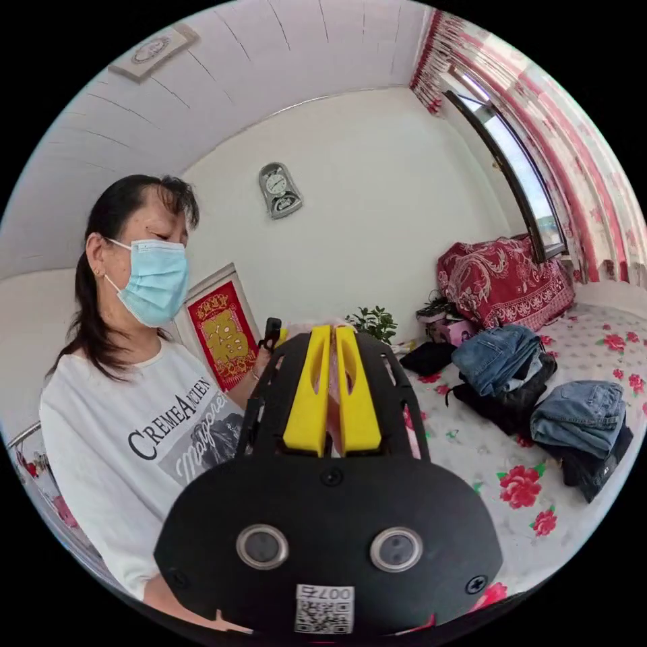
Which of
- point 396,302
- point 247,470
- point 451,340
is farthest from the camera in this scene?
point 396,302

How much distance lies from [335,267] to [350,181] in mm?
679

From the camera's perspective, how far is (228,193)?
1183 mm

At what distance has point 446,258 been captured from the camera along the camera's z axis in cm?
110.6

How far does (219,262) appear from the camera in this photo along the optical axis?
1353mm

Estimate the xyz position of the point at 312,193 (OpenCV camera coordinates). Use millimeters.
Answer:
(-91, -1012, 1185)

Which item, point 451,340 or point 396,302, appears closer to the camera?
point 451,340

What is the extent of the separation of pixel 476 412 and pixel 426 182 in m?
1.592

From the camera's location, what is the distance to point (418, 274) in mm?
1304

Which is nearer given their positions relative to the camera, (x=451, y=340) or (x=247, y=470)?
(x=247, y=470)

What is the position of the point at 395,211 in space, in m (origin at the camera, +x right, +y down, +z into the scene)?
(0.522, -0.876, 1.181)

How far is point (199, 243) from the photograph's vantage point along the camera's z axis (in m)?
1.299

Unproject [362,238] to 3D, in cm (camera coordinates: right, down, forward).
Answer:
(27.3, -66.5, 126.2)

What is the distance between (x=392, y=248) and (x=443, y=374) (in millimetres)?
938

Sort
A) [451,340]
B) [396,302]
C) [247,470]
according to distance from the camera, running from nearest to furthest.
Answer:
[247,470], [451,340], [396,302]

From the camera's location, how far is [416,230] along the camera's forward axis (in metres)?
1.205

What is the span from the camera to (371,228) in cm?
123.4

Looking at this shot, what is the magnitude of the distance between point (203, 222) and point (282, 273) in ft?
2.840

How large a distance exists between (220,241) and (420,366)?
177.4 cm

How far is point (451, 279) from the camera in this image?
1.032m

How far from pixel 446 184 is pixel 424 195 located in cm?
26.5

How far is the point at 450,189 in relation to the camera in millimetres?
1070
